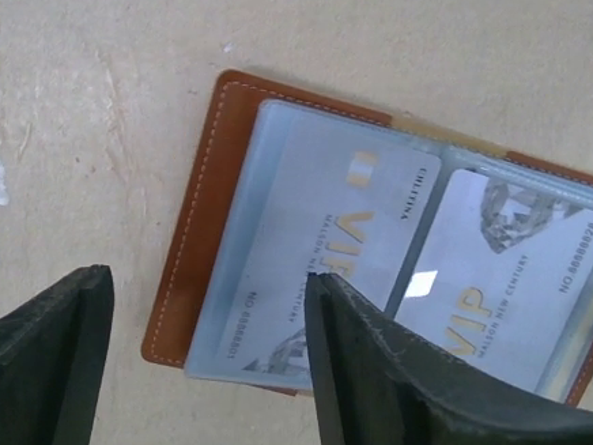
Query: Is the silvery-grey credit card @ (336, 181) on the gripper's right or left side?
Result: Right
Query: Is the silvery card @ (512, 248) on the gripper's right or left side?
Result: Right
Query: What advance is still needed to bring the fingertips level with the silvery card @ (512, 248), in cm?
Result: 3.1 centimetres
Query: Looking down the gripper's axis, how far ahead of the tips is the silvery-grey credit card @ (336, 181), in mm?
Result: 42 millimetres
